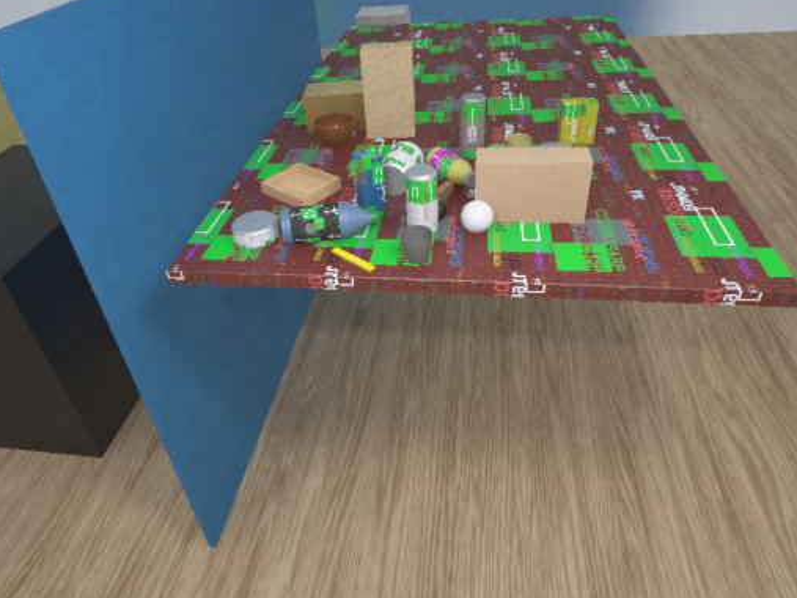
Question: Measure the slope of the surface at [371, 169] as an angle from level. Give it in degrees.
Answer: 89 degrees

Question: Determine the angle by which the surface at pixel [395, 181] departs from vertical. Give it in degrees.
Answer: 0 degrees

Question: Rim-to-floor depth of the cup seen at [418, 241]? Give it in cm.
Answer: 4.5cm

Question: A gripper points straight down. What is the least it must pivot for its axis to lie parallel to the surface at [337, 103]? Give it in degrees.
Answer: 1 degree

